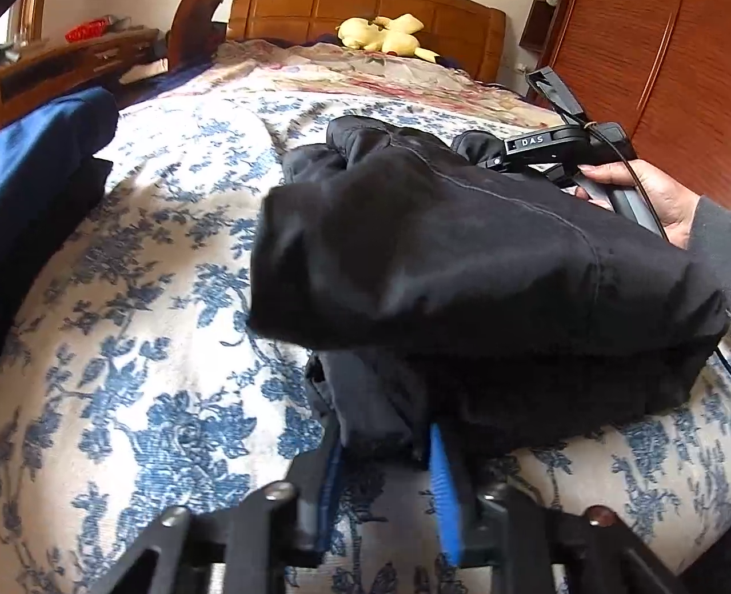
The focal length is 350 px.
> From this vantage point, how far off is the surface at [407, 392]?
11.0 cm
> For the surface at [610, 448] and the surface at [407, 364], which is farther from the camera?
the surface at [610, 448]
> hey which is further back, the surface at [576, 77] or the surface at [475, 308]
the surface at [576, 77]
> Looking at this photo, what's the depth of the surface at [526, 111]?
100.9 cm
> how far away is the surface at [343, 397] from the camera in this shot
11.1 cm
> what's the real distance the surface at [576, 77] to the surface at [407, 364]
176.6 cm
